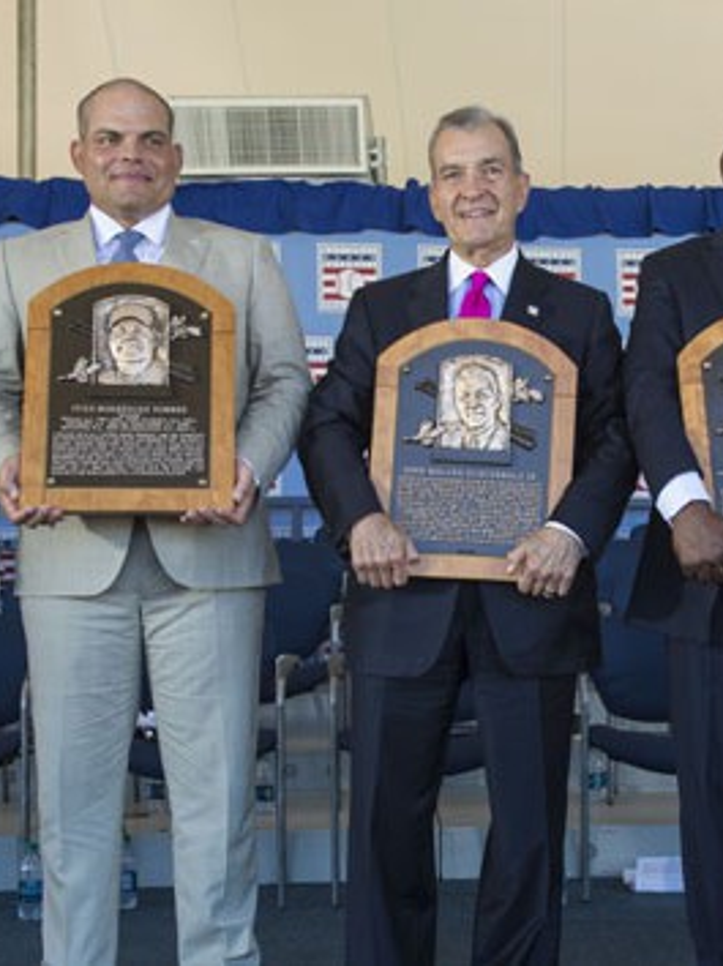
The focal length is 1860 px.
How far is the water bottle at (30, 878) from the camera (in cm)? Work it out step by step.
Endpoints: (31, 844), (28, 922)
Physical size ~ 24.8 cm
Size in the image = sqrt((31 - 28)**2 + (922 - 844)**2) = 78 px
Depth = focal length * physical size / size in the image = 1860 * 24.8 / 78 = 591.4 cm
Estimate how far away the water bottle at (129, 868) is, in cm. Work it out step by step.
Endpoints: (129, 835), (129, 910)
Physical size ~ 24.8 cm
Size in the image = 910 - 835 = 75 px
Depth = focal length * physical size / size in the image = 1860 * 24.8 / 75 = 615.0 cm
